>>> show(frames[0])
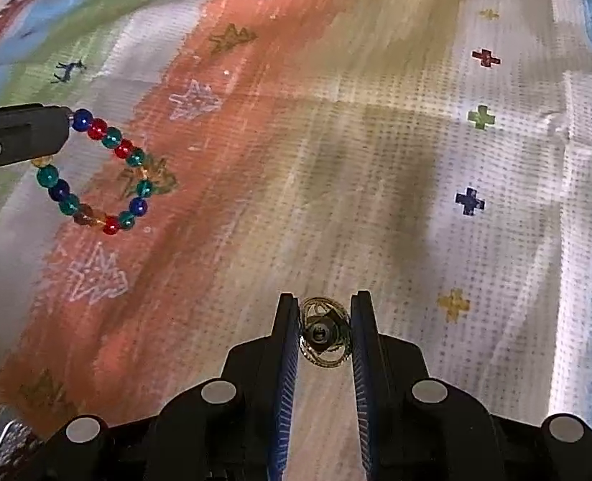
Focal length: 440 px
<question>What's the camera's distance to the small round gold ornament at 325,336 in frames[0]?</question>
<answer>12.3 centimeters</answer>
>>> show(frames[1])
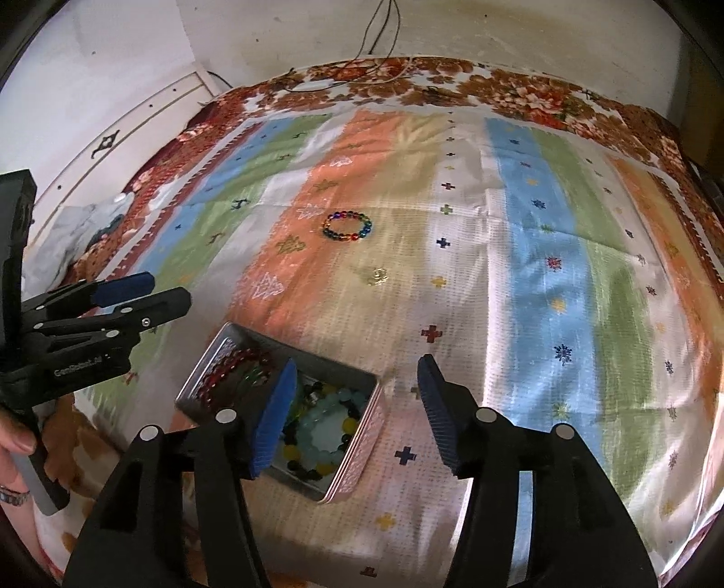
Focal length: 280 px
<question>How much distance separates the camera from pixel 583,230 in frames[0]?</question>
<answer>20.5 centimeters</answer>
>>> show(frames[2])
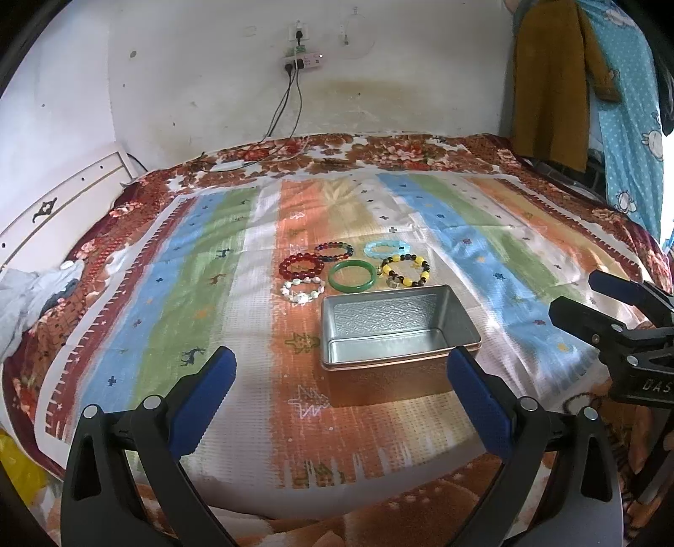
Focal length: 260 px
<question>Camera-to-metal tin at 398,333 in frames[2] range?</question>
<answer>30.5 centimeters</answer>
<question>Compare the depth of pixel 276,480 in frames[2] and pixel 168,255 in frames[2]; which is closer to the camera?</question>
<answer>pixel 276,480 in frames[2]</answer>
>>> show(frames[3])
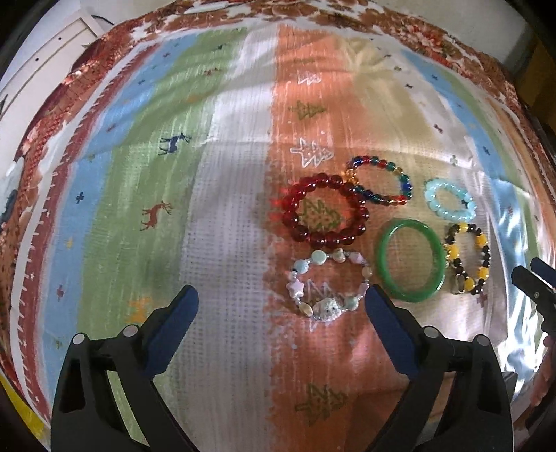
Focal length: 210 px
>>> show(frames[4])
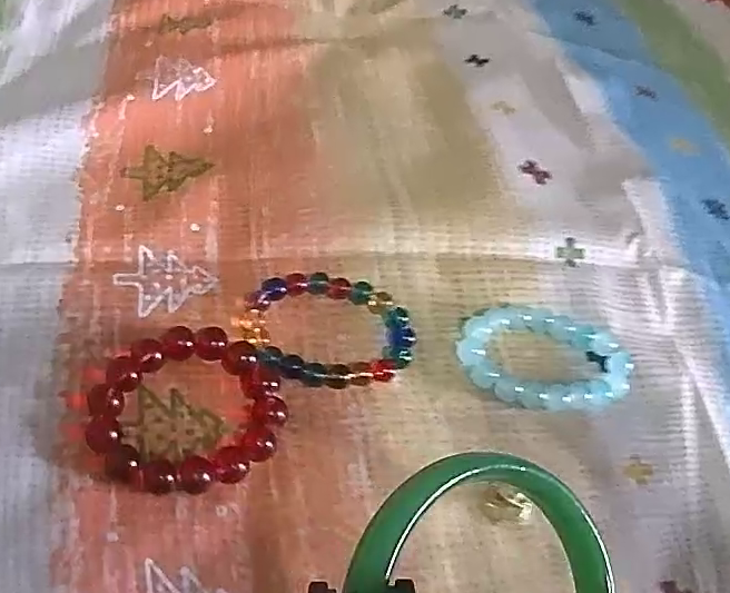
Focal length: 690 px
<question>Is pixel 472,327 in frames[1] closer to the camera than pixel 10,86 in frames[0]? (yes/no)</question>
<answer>yes</answer>
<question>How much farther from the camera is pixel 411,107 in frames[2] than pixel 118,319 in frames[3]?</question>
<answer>89.7 centimeters</answer>
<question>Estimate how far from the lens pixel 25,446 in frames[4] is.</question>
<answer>21.7 centimeters</answer>
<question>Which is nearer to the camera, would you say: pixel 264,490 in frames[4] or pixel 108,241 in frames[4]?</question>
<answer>pixel 264,490 in frames[4]</answer>
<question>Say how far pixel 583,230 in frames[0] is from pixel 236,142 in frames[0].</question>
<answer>21.1 centimeters</answer>
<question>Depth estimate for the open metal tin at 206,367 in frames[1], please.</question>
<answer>19.7 centimeters</answer>
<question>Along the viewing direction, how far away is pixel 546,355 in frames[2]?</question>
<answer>24.4 centimeters</answer>
